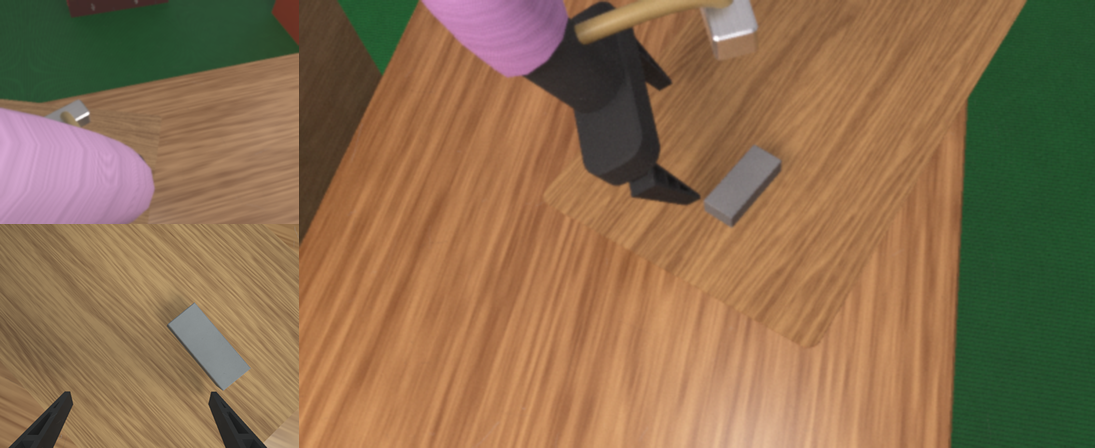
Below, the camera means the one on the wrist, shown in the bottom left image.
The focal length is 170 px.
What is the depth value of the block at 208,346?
around 129mm

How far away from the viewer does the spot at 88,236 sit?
around 155mm

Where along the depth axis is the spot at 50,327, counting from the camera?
around 152mm

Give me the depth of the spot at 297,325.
around 143mm

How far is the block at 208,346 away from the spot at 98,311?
around 99mm

